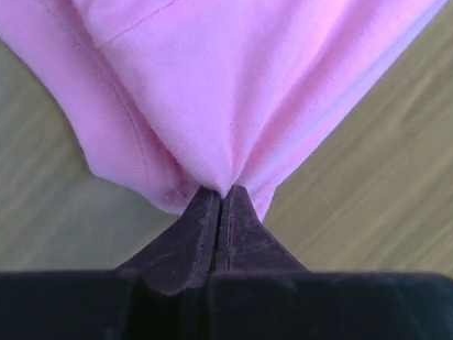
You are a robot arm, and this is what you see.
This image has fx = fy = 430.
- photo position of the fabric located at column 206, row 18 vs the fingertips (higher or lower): higher
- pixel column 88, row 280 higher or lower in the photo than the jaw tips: lower
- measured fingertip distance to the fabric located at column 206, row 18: 0.058m
